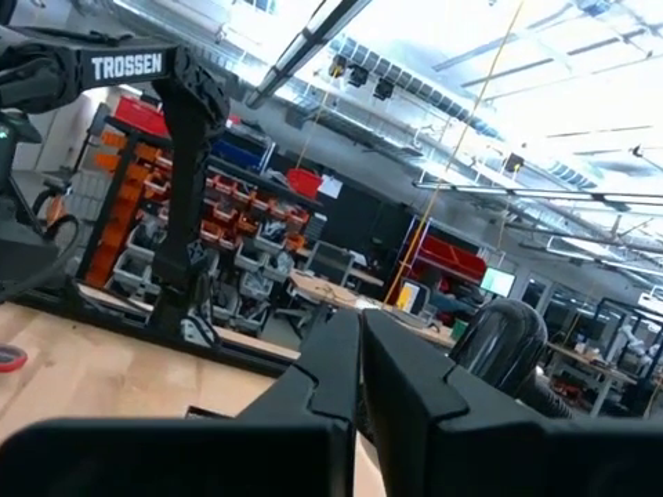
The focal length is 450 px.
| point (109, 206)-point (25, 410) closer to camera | Point (25, 410) |
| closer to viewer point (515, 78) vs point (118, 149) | Point (118, 149) |
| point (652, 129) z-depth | 408 centimeters |
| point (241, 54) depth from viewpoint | 475 centimeters |
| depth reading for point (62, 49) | 35 centimeters |
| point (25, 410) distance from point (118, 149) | 228 centimeters |
